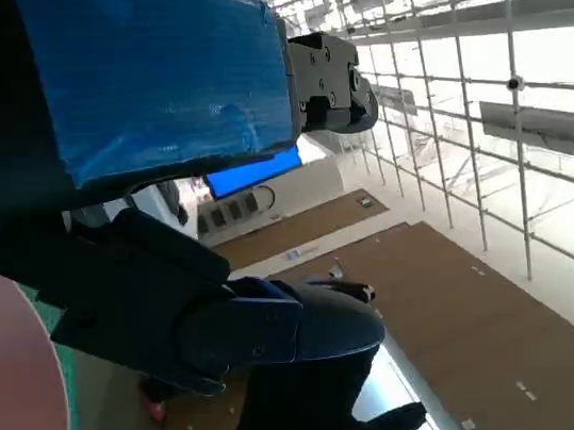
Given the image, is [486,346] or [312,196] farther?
[312,196]

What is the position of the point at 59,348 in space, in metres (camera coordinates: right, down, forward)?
(-0.273, 0.160, 0.502)

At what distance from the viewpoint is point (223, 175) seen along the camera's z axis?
146.4 centimetres

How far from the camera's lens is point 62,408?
314 millimetres

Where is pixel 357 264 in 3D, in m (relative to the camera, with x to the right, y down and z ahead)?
(0.592, 0.416, 3.486)

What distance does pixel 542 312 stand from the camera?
2.539 m

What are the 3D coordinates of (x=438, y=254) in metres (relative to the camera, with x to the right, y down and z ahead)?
(1.209, 0.319, 3.286)

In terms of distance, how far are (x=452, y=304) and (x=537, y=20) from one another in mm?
1858

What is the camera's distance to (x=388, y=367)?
2564 mm

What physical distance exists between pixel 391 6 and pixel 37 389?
4208 millimetres

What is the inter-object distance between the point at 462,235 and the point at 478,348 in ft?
4.553

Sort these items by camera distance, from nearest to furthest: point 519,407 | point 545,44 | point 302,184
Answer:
point 519,407 < point 545,44 < point 302,184

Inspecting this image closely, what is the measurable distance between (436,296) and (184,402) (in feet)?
6.063

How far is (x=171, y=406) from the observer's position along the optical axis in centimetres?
268.8

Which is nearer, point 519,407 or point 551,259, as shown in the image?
point 519,407

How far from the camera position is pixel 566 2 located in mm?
2264

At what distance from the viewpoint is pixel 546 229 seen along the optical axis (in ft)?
10.067

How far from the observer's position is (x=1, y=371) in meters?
0.315

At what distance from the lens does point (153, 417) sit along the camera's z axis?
2372 millimetres

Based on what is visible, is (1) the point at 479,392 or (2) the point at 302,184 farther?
(2) the point at 302,184

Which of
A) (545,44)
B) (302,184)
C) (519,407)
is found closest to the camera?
(519,407)

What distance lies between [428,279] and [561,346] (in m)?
0.974

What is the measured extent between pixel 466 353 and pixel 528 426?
51.2 cm
